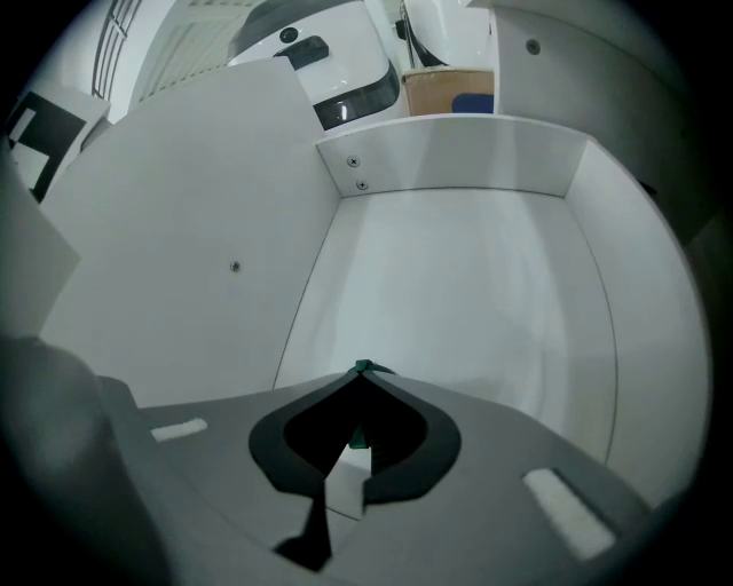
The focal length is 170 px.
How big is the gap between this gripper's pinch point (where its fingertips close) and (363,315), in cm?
4.6

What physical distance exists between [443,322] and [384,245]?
8.9cm

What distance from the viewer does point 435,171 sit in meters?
0.16

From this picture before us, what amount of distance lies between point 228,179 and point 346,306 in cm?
12.9

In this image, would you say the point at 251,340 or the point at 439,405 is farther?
the point at 251,340

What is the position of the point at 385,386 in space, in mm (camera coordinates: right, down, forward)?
(12, 52, 84)

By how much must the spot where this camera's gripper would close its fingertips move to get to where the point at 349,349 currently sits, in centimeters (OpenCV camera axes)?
(-0.3, -0.5, 2.4)

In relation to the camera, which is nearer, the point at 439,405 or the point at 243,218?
the point at 439,405

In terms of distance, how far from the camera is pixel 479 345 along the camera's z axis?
4.06 inches

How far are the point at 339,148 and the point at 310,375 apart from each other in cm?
22.4

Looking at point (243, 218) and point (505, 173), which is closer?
point (243, 218)

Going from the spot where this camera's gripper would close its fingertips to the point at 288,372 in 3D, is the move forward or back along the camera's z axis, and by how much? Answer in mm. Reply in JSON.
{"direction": "forward", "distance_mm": 29}

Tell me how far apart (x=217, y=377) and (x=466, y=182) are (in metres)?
0.28

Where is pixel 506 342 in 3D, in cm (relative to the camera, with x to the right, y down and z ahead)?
(10.0, 3.8, 9.7)

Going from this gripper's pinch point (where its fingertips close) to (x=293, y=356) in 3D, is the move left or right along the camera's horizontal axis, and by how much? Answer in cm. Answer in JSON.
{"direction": "left", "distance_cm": 5.4}

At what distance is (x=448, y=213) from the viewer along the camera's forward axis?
6.20 inches

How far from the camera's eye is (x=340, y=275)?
0.16 m

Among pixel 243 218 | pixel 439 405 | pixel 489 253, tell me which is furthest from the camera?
pixel 489 253

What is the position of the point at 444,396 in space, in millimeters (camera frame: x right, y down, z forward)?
(39, 52, 70)

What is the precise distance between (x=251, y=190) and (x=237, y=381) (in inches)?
5.39

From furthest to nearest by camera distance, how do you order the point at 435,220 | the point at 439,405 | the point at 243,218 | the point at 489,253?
the point at 435,220 > the point at 489,253 > the point at 243,218 > the point at 439,405

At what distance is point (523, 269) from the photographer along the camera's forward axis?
0.366 feet

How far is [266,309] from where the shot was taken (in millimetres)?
125

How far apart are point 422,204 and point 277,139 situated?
0.15 meters

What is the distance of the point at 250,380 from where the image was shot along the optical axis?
10.9 cm

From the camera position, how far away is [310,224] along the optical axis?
0.17 meters

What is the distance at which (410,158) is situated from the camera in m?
0.15
